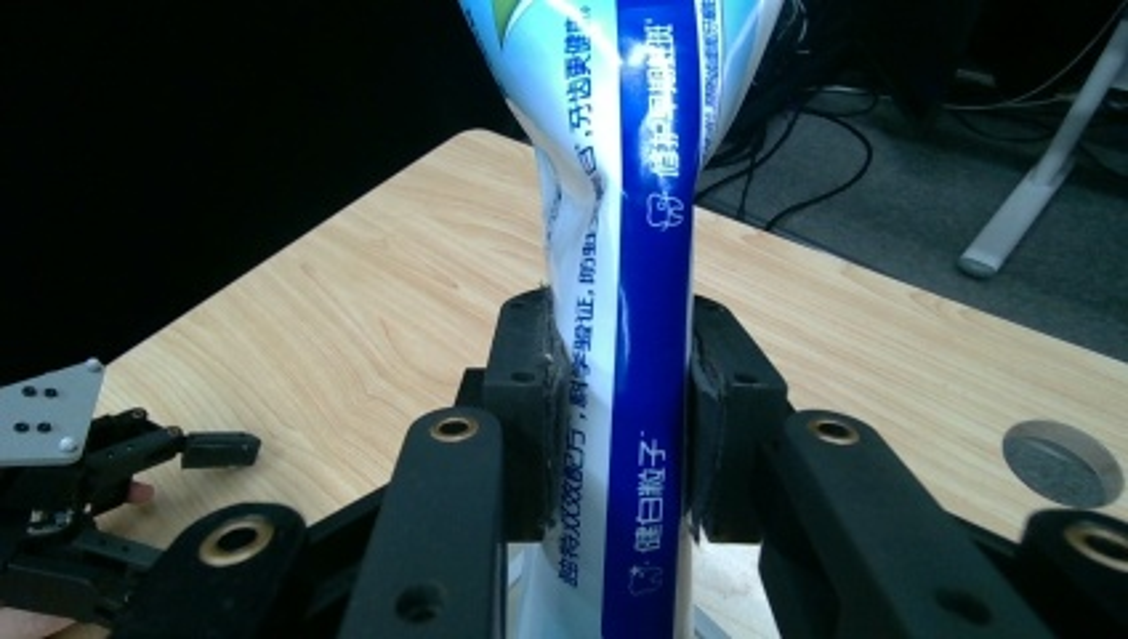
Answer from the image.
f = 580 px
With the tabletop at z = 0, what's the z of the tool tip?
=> 21.1 cm.
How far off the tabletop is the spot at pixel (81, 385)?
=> 11.8 cm.
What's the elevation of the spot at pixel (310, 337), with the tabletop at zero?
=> 0.0 cm.
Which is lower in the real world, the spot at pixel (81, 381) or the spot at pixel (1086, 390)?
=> The spot at pixel (1086, 390).
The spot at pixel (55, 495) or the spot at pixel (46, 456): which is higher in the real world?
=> The spot at pixel (46, 456).
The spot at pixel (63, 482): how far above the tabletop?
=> 9.5 cm.
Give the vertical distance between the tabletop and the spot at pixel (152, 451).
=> 4.7 cm.
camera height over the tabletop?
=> 29.9 cm.
